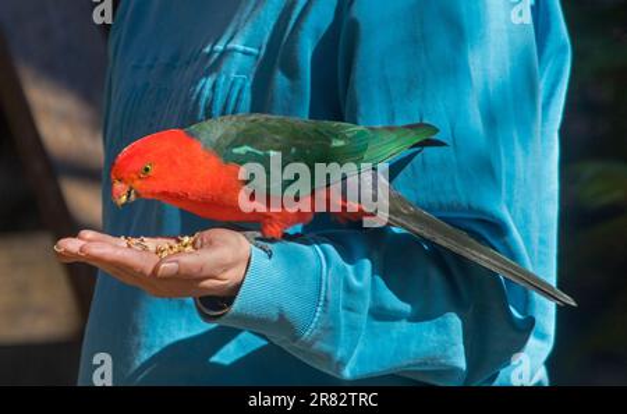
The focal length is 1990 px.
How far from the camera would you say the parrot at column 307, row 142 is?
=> 1.69 metres
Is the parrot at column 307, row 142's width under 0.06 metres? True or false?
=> false
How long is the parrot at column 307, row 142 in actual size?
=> 0.40 metres
